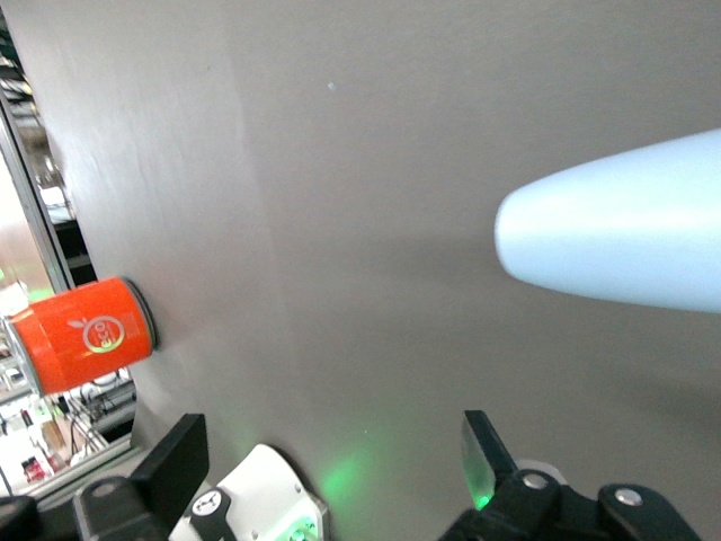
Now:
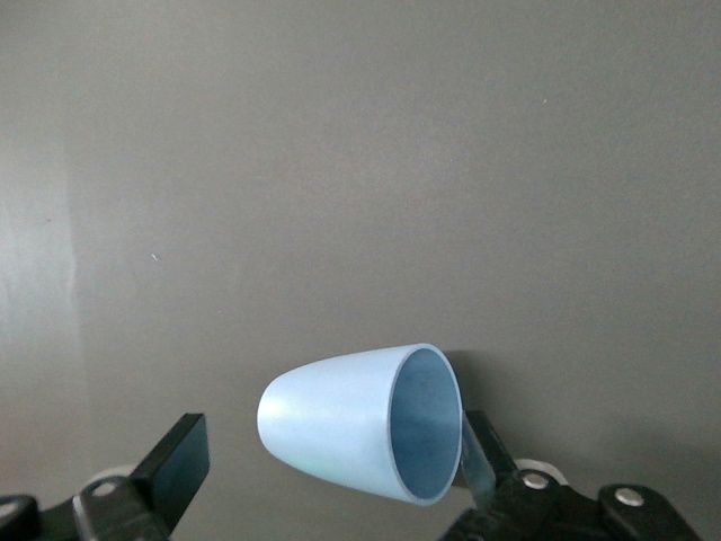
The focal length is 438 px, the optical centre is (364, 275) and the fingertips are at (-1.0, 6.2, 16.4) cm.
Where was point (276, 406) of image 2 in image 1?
[534, 223]
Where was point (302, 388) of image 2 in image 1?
[577, 193]
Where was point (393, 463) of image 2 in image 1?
out of view
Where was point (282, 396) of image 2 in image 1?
[539, 207]
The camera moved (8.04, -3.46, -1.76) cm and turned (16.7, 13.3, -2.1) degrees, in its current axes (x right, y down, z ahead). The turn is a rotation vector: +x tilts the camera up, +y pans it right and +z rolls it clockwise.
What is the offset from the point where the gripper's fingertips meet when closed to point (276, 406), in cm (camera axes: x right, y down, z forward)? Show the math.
Match in image 1: (534, 223)
Lens distortion: small
Without the rotation = (534, 223) rotated by (-16.7, -13.3, 2.1) degrees = (425, 356)
Disparity in x = 425 − 276 = 149 px
Pixels from centre = 425 − 364 = 61 px
Depth = (focal length × move right − pixels from centre × move ahead) / disparity = (438 × 8.04 − 61 × (-1.76)) / 149 = (3521.52 − (-107.36)) / 149 = 3628.88 / 149 = 24.4 cm
Right of the camera = (x − centre x) × depth / focal length = (276 − 364) × 24.4 / 438 = -4.9 cm
Down from the camera = (y − centre y) × depth / focal length = (406 − 275) × 24.4 / 438 = 7.3 cm
From the fingertips = (right, down, depth) − fingertips = (-4.9, 7.3, 24.4) − (-1.0, 6.2, 16.4) = (-3.9, 1.1, 8.0) cm
Between the fingers? no
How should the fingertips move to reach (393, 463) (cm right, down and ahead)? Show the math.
Match in image 1: out of view, so can't triangulate
Depth by eye ≈ 18.8 cm
Right of the camera = (x − centre x) × depth / focal length = (393 − 364) × 18.8 / 438 = 1.2 cm
Down from the camera = (y − centre y) × depth / focal length = (463 − 275) × 18.8 / 438 = 8.1 cm
From the fingertips = (right, down, depth) − fingertips = (1.2, 8.1, 18.8) − (-1.0, 6.2, 16.4) = (2.2, 1.9, 2.4) cm
Between the fingers? no
